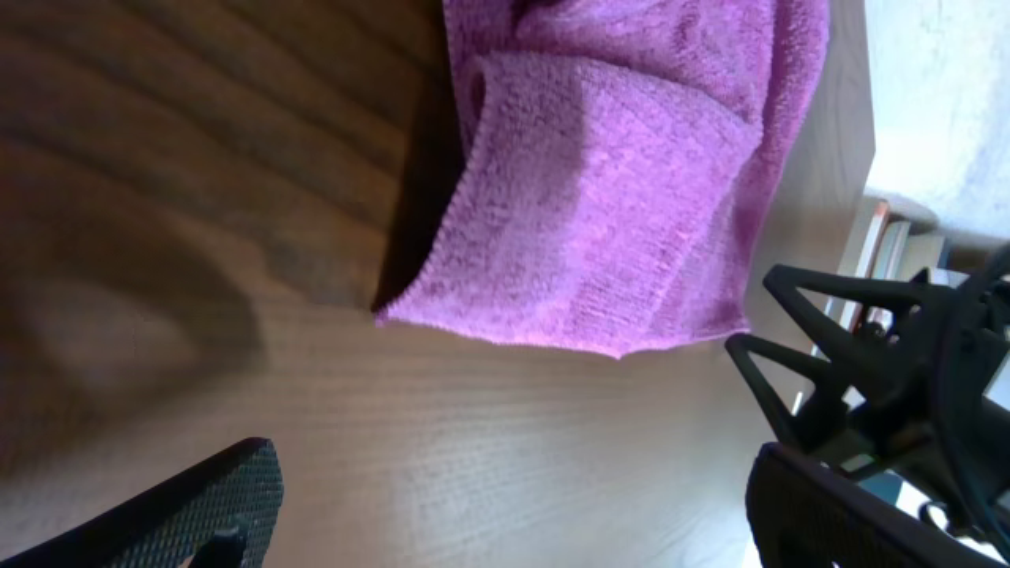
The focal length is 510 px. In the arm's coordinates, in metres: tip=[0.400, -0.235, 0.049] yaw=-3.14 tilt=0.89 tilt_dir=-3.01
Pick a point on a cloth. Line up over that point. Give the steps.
Cloth: pixel (633, 100)
Where the gripper would land: (328, 366)
Error right in the image ≈ 0.090 m
Error up in the image ≈ 0.064 m
Image right, in the arm's axes = (cos(yaw), sin(yaw)) = (cos(-3.14), sin(-3.14)) = (-1.000, -0.002)
Image up, in the arm's axes = (-sin(yaw), cos(yaw)) = (0.002, -1.000)
Move = error right * image right + error up * image up = 0.090 * (-1.000, -0.002) + 0.064 * (0.002, -1.000) = (-0.090, -0.064) m
New position = tip + move = (0.400, -0.235) + (-0.090, -0.064) = (0.310, -0.299) m
Length of the move = sqrt((-0.090)^2 + (-0.064)^2) = 0.110 m
Lined up before moving (within 0.02 m)? 0.110 >= 0.02, so no
